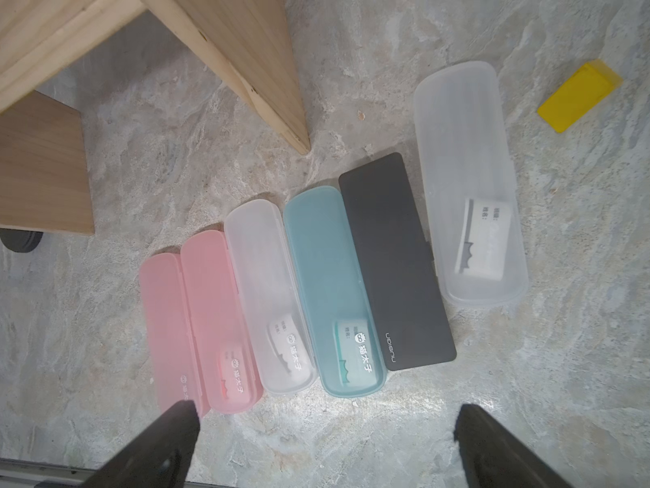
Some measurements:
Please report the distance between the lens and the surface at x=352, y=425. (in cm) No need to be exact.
30 cm
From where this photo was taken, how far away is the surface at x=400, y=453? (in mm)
283 mm
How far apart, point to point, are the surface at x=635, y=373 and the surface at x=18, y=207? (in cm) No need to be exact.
71 cm
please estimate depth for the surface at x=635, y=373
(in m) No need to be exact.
0.23 m
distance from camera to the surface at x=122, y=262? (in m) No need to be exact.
0.43 m
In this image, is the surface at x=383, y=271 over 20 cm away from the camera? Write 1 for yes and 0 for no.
1
